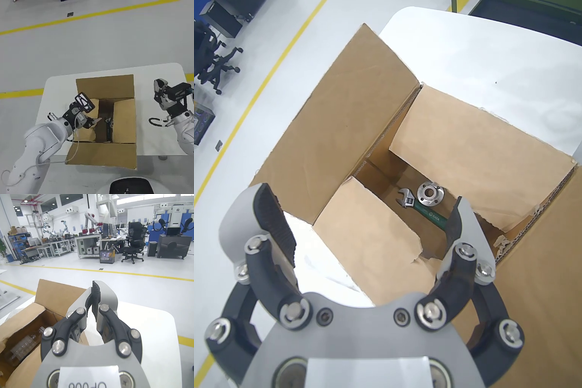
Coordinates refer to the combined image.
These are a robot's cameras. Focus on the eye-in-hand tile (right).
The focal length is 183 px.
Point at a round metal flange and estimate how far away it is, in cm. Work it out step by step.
Position in the image: (429, 193)
Edges: (418, 188), (441, 200)
Size in the image = sqrt((441 - 418)^2 + (200 - 188)^2) = 26 px
Physical size: about 5.4 cm
Distance = focal length * physical size / size in the image = 183 * 5.4 / 26 = 38.0 cm
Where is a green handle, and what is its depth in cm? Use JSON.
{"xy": [420, 208], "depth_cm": 39.9}
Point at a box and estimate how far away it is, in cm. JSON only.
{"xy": [471, 162], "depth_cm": 25.3}
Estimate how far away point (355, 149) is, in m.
0.304
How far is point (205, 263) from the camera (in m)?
1.623
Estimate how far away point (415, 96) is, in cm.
29.9
